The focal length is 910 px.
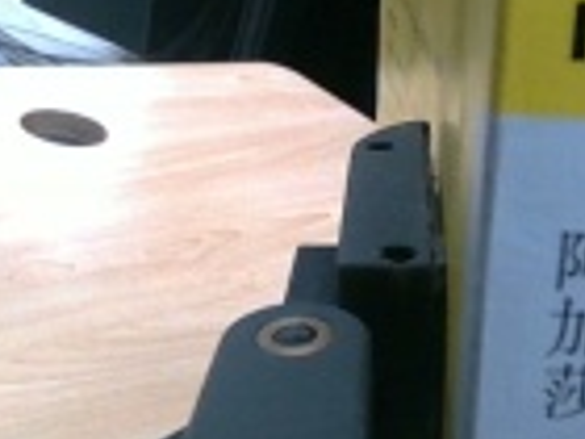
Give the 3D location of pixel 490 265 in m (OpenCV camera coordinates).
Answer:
(0.016, 0.004, 0.070)

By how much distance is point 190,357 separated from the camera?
1.317 feet

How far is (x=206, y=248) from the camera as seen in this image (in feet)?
1.583

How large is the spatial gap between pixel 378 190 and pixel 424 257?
0.017 meters

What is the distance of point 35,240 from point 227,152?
174 millimetres

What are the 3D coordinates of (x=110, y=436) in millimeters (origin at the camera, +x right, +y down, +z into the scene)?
(-65, 80, 350)

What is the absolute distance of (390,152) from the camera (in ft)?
0.390

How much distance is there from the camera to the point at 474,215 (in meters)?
0.071

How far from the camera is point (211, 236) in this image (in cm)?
49.6

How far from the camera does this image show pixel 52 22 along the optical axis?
231.6cm

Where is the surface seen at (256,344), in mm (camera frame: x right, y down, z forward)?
(-3, 11, 78)

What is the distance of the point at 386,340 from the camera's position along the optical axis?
0.284 ft

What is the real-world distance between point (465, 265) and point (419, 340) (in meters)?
0.016

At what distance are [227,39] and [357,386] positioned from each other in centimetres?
187.3

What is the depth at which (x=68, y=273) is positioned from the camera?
1.429 ft

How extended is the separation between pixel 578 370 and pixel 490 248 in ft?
0.042

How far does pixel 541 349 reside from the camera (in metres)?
0.071
